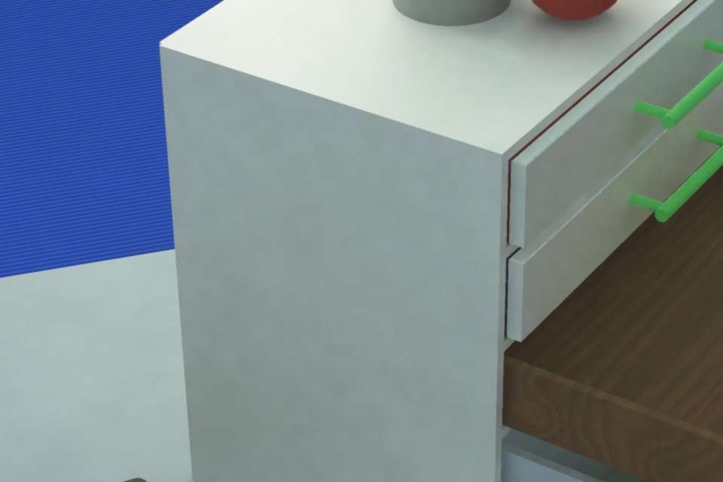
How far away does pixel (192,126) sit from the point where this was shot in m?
About 1.62 meters
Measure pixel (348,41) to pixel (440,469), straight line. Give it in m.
About 0.33 meters
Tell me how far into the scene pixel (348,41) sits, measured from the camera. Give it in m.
About 1.60 meters
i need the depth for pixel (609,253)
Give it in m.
About 1.64 meters
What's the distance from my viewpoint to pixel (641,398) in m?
About 1.63 meters
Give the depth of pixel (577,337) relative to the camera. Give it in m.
About 1.69 meters
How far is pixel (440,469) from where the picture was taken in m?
About 1.65 meters
